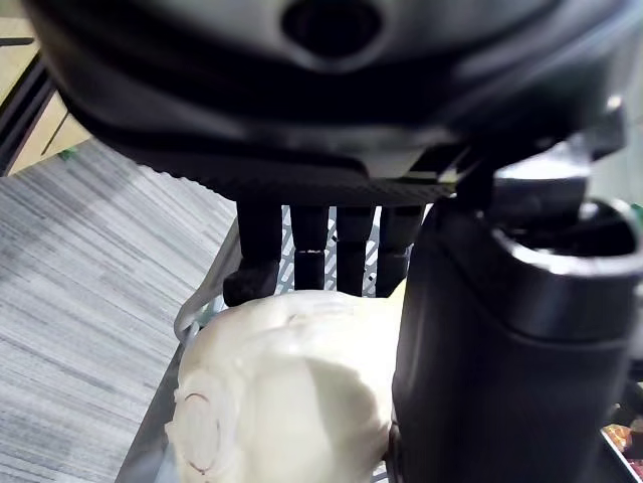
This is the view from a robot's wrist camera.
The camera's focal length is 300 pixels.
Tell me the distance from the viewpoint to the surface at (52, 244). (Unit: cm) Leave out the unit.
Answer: 76.4
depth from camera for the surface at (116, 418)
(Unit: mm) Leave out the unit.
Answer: 695
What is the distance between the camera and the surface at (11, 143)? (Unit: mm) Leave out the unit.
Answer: 651
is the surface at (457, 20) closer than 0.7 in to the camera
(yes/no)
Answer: No.
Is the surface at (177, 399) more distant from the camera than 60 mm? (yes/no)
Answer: Yes.
